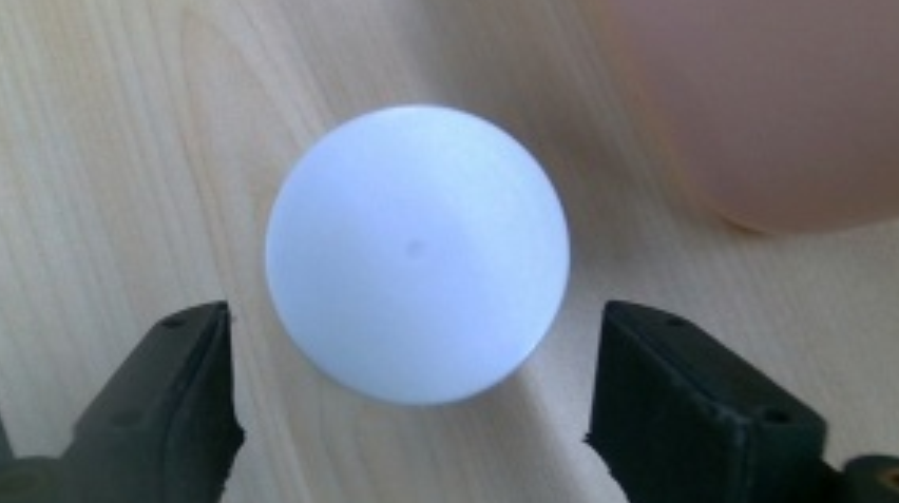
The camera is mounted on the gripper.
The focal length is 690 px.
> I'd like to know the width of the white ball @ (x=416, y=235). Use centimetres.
4 centimetres
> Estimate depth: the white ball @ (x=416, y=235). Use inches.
4 inches
